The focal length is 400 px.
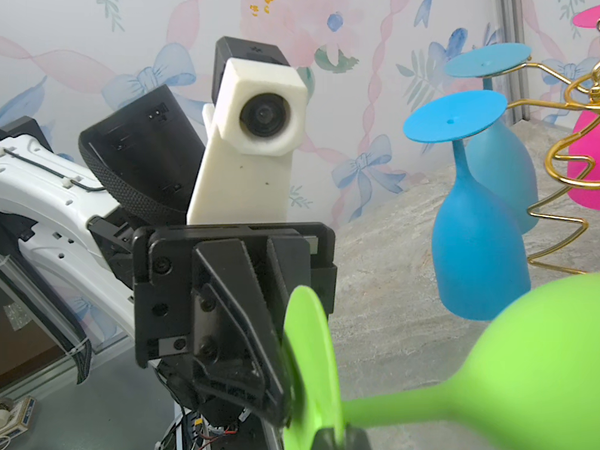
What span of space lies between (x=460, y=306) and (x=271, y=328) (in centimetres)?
25.0

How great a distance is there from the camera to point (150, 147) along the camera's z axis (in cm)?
24.0

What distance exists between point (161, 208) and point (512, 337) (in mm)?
204

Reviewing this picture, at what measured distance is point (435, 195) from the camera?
75.8 centimetres

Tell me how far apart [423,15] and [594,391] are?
77.5cm

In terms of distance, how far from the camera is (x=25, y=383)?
0.800 meters

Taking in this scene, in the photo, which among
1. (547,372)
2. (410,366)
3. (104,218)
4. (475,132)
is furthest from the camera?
(410,366)

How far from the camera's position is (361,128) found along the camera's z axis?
0.795 meters

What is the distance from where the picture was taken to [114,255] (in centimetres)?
32.7

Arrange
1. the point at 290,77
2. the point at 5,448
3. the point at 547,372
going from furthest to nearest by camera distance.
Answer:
the point at 5,448 > the point at 290,77 > the point at 547,372

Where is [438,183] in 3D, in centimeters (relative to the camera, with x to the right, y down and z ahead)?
(28.1, -7.9, 78.9)

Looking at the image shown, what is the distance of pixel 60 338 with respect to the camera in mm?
756

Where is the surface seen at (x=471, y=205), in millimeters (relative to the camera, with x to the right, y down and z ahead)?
(137, -14, 309)

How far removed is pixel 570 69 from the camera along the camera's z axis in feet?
2.360

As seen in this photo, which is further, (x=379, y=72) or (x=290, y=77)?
(x=379, y=72)

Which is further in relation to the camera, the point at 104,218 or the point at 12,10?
the point at 12,10

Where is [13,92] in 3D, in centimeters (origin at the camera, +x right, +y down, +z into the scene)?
(-40.1, -17.6, 61.2)

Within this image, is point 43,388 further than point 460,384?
Yes

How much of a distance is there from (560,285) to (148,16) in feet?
2.113

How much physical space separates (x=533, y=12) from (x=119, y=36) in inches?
29.26

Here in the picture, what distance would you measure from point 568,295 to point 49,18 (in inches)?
27.13

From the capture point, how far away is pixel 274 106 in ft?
0.553

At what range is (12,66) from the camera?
0.600 m
